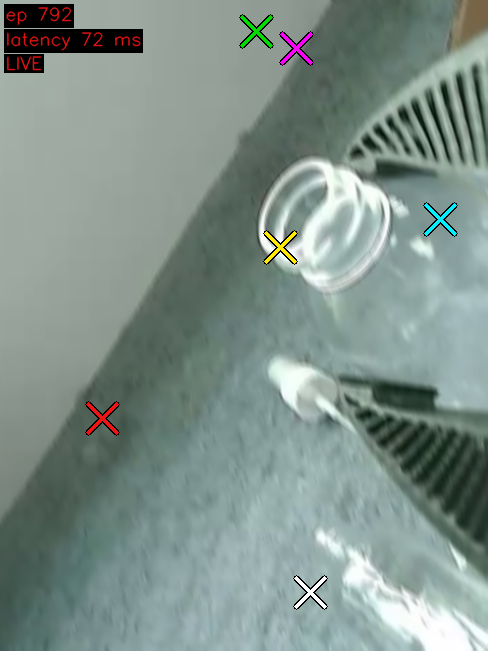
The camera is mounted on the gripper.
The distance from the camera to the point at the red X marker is 0.46 metres.
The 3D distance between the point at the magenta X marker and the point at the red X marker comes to 0.32 metres.
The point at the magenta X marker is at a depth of 0.46 metres.
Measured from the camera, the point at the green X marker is 0.44 metres away.
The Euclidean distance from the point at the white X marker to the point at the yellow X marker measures 0.19 metres.
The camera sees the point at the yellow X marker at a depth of 0.11 metres.
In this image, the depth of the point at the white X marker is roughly 0.26 metres.
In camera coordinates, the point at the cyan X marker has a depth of 0.11 metres.
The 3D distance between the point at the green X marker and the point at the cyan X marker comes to 0.38 metres.
